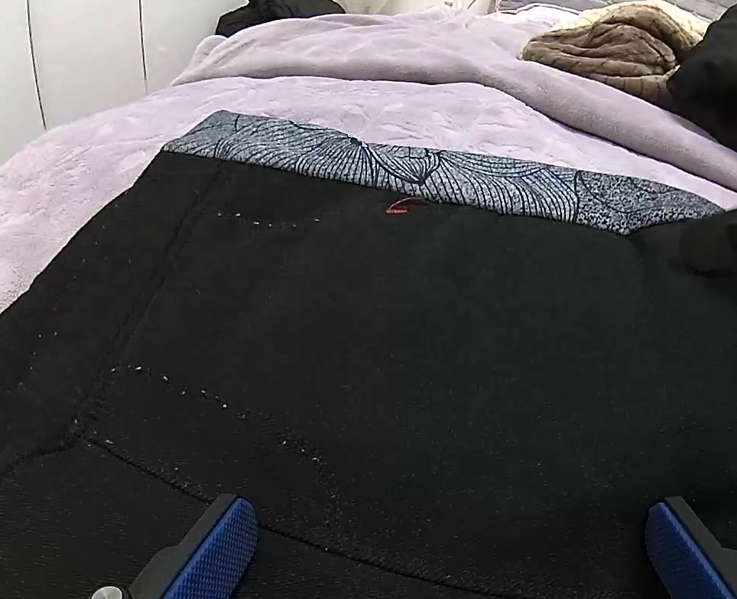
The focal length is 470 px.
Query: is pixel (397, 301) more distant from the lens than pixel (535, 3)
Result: No.
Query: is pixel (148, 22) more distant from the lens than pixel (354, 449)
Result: Yes.
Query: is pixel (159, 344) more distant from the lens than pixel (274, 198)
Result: No.
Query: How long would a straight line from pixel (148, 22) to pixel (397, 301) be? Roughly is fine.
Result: About 1455 millimeters apart.
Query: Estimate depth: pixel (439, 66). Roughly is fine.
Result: Approximately 373 millimeters.
